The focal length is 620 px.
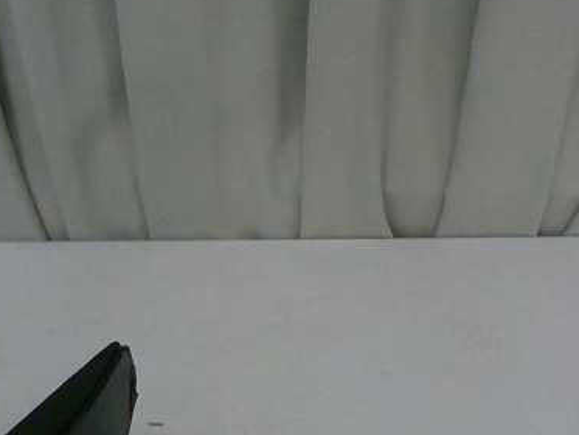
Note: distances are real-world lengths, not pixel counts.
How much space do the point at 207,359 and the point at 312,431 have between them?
105mm

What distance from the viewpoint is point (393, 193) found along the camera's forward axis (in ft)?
1.859

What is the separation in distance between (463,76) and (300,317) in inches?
9.38

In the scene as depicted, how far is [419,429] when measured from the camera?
1.336 ft

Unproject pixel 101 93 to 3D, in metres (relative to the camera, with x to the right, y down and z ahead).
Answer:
(-0.158, -0.104, 0.522)

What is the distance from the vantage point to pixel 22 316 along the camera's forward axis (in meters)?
0.521

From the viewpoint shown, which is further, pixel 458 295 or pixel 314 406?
pixel 458 295

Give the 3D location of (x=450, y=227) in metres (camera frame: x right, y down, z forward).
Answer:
(0.154, 0.010, 0.585)

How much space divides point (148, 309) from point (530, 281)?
33.2 centimetres

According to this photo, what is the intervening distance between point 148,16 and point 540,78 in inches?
12.09

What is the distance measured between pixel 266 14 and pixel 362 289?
0.795 ft

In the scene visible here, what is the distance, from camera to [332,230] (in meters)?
0.592

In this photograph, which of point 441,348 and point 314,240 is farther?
point 314,240

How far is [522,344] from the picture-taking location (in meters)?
0.474

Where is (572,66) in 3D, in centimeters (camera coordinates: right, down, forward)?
(22.2, -11.9, 47.5)

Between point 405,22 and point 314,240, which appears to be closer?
point 405,22

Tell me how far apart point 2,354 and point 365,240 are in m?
0.330

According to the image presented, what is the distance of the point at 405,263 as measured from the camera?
571mm

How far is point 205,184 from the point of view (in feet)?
1.835

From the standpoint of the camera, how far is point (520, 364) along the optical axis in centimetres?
45.6

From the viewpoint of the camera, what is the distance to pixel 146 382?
0.454 meters
